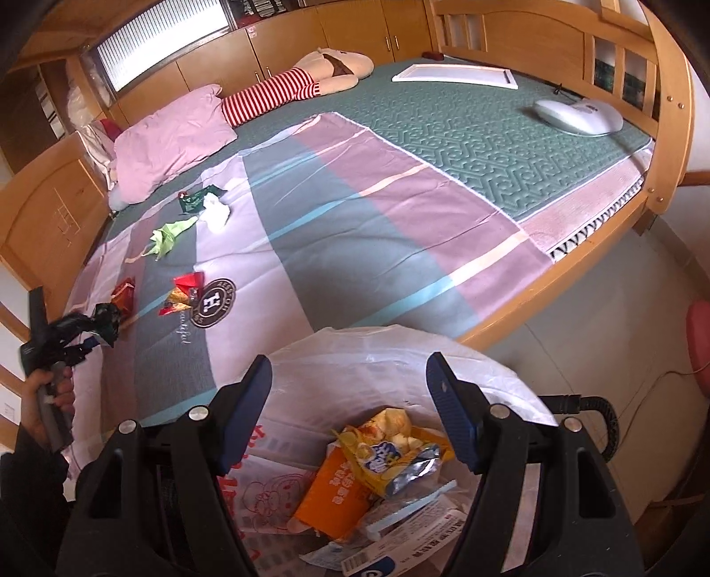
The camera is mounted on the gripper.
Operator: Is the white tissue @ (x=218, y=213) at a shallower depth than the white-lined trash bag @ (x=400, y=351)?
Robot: nope
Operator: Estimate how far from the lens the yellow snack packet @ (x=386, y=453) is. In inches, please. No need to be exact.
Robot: about 9in
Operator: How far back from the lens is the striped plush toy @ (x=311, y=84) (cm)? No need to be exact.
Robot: about 88cm
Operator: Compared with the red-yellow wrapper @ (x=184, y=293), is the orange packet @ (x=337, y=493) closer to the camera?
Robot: yep
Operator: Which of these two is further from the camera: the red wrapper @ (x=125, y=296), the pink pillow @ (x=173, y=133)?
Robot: the pink pillow
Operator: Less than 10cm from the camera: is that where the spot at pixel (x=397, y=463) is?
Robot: nope
